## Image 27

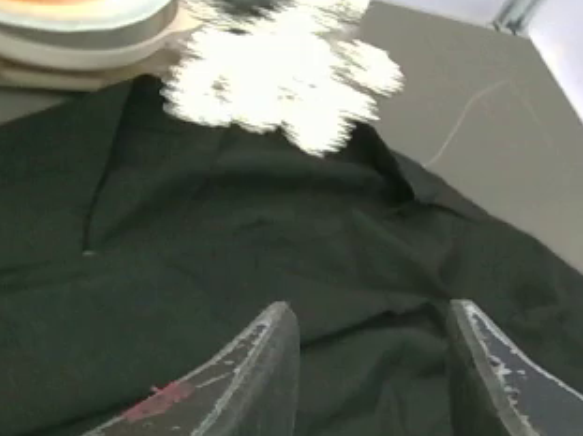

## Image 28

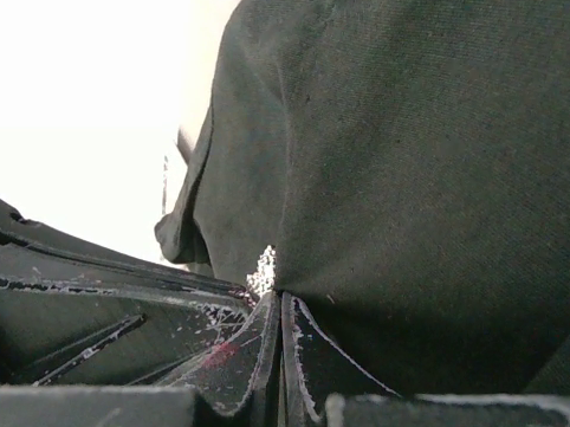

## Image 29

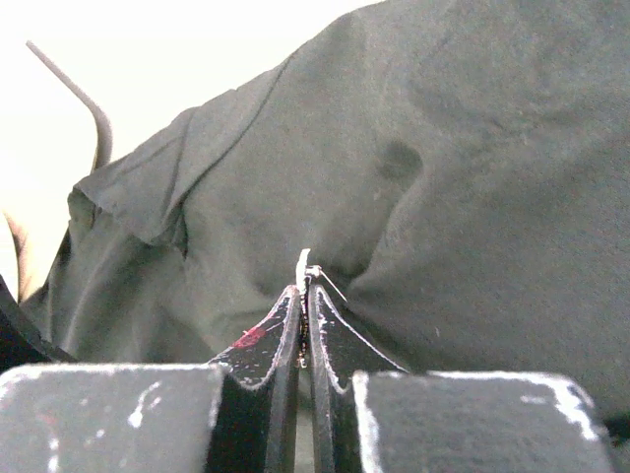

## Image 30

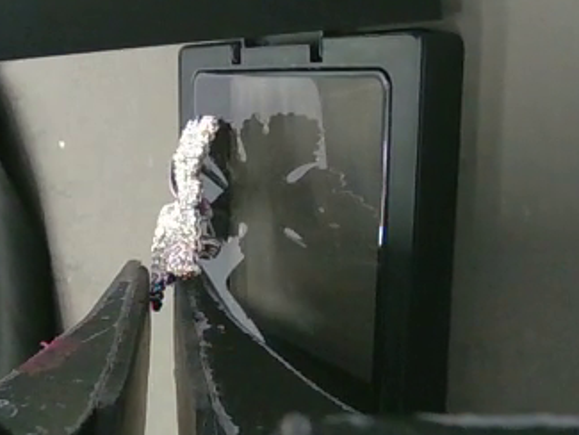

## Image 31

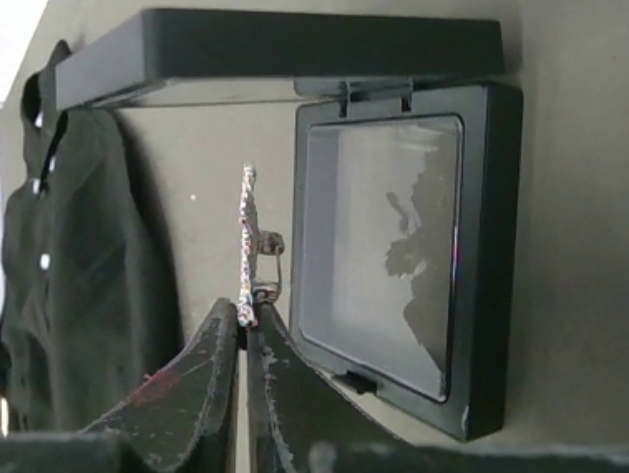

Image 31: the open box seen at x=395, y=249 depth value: 14.9 centimetres
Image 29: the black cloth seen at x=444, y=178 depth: 12.1 centimetres
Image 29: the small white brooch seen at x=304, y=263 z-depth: 15.3 centimetres
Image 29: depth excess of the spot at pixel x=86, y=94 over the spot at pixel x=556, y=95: 17.5 centimetres
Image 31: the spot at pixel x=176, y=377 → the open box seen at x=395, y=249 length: 6.8 centimetres
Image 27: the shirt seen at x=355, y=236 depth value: 50.3 centimetres
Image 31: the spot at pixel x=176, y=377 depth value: 9.5 centimetres
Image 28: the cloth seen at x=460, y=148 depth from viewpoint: 8.3 centimetres
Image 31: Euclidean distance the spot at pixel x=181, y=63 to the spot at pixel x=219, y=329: 5.1 centimetres
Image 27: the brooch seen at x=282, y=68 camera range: 13.3 centimetres
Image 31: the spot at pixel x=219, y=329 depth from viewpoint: 11.8 centimetres
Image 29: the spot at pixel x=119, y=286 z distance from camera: 22.7 centimetres
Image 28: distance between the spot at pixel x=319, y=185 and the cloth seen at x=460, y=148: 4.2 centimetres
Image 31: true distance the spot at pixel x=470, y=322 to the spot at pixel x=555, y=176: 3.1 centimetres
